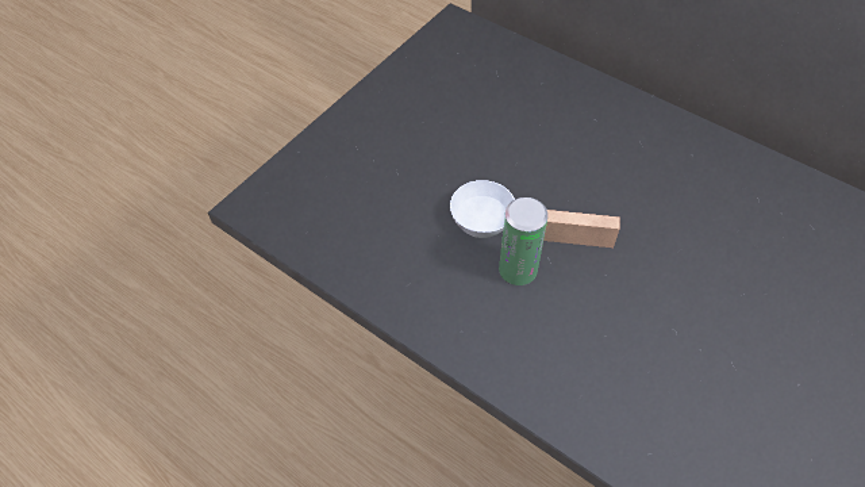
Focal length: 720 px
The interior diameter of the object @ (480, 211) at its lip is 9.1 centimetres.
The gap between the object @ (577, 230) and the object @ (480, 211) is 2.0 centimetres.
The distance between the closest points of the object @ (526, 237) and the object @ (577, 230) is 3.0 centimetres.
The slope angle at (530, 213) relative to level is 0 deg.
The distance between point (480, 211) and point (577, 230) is 14.4 centimetres.
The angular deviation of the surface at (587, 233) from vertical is 0 deg.
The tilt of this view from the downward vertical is 35 deg.
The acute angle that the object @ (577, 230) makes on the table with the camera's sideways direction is 8 deg.
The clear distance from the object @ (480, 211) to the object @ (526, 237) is 2.8 centimetres.
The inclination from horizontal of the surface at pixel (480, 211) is 0 deg.
